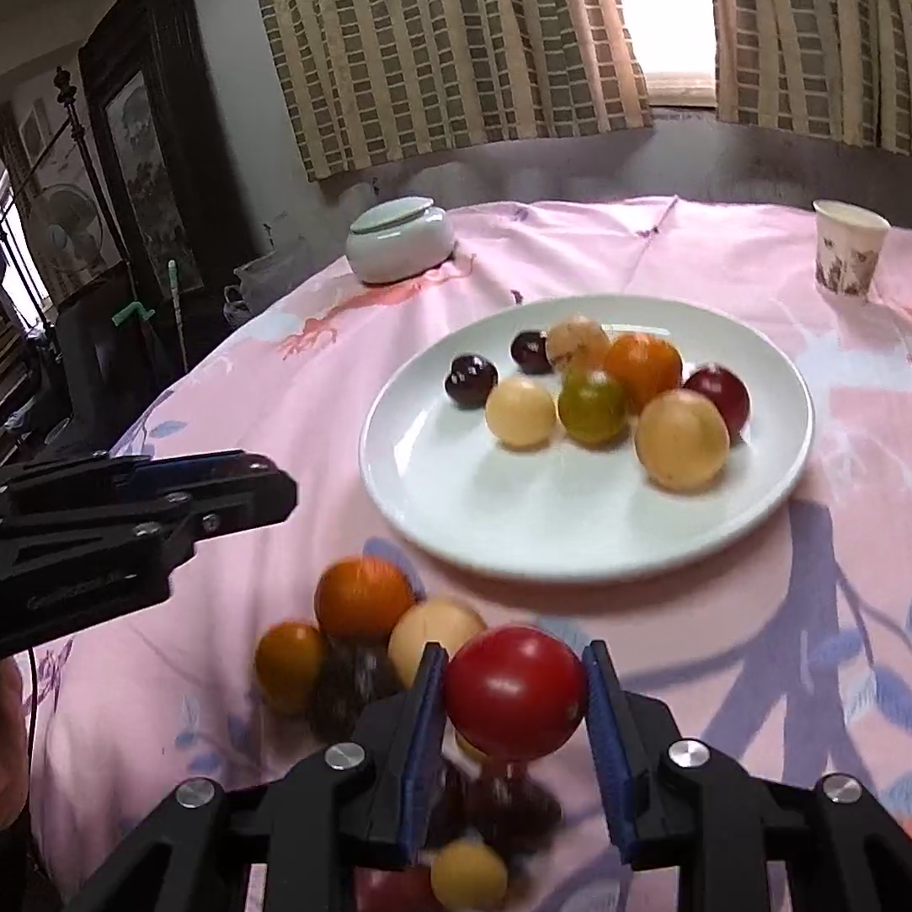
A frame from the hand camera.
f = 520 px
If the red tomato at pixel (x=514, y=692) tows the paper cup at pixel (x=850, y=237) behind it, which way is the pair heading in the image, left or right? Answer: left
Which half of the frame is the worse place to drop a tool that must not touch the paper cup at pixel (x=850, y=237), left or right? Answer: right
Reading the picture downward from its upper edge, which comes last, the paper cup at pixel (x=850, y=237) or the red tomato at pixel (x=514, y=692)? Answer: the red tomato
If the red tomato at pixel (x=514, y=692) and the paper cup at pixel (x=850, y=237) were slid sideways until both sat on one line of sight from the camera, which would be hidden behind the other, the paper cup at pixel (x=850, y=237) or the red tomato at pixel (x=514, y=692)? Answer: the paper cup
